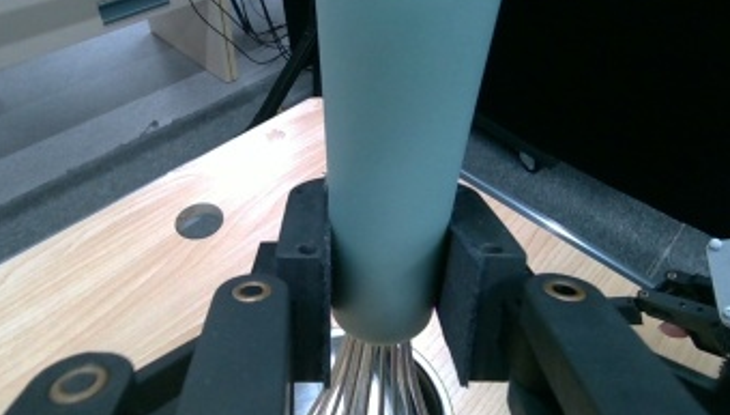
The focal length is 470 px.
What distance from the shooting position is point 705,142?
1.01 meters

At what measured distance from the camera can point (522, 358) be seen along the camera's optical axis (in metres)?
0.07

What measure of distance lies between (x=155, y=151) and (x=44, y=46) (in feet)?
1.30

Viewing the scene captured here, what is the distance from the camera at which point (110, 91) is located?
155.0cm

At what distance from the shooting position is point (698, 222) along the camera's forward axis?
3.674 feet

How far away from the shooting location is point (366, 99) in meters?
0.07

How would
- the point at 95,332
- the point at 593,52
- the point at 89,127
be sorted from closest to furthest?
the point at 95,332 → the point at 593,52 → the point at 89,127

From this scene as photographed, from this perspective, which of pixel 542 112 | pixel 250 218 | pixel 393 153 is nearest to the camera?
pixel 393 153

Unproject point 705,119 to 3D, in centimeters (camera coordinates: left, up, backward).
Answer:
(-68.8, 18.0, -98.6)

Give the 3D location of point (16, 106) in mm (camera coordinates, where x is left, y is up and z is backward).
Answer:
(1176, 339, -1467)

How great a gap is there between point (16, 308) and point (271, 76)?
1.40m

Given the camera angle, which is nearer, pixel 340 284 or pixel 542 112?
pixel 340 284

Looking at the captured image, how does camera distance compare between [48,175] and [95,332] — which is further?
[48,175]

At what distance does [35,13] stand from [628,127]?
1449mm

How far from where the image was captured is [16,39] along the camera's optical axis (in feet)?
3.56

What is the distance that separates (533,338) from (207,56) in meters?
1.74

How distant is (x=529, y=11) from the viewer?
3.545 ft

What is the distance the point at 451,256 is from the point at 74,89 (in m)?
1.84

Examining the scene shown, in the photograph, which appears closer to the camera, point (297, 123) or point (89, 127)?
point (297, 123)

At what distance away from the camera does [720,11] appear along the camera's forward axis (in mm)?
866

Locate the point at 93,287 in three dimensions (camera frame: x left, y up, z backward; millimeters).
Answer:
(247, -72, -408)

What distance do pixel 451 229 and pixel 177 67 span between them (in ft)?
5.96

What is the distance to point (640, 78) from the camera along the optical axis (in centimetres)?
101.4
